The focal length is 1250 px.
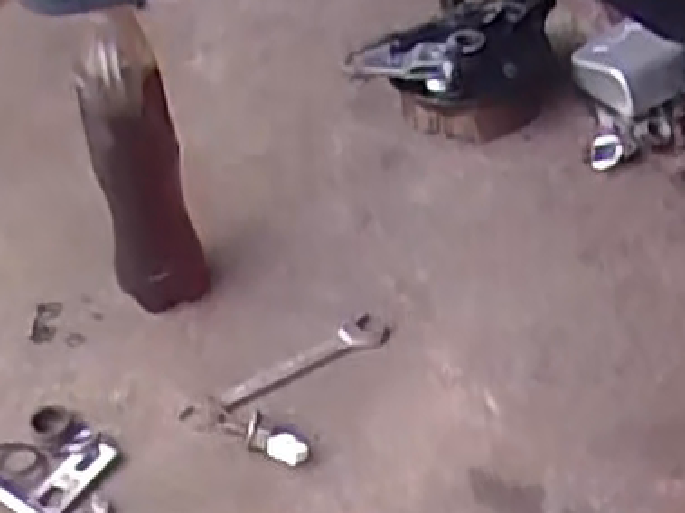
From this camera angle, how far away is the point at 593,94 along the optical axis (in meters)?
0.884

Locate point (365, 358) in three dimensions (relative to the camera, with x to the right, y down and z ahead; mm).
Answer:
(15, 64, 791)

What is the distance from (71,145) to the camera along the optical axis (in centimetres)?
94.2

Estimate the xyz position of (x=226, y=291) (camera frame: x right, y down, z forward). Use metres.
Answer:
(-0.079, 0.024, 0.853)

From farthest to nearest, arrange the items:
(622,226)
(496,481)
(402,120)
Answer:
(402,120) > (622,226) > (496,481)

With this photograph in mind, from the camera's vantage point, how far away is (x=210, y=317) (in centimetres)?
84.4

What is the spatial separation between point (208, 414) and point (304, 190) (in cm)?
19.1

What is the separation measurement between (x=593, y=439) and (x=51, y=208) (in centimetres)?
43.9

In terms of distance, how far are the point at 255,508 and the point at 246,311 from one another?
6.52 inches

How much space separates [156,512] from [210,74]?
1.362 ft

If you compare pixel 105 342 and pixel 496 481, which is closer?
pixel 496 481

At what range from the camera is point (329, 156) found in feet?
2.971

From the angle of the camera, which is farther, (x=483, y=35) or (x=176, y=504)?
(x=483, y=35)

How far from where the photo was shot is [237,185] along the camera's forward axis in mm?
882

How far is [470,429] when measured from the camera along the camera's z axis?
73.6 centimetres

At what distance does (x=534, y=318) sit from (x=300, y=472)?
0.169 meters

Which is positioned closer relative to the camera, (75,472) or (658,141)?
(75,472)

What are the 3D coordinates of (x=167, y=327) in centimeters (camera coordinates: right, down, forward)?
(-11.8, 4.8, 84.3)

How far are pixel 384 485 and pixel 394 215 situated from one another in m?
0.206

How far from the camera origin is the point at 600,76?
0.892 metres

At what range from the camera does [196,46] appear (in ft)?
3.614

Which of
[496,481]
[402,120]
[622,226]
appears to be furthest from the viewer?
[402,120]

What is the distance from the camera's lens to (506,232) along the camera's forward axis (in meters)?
0.831
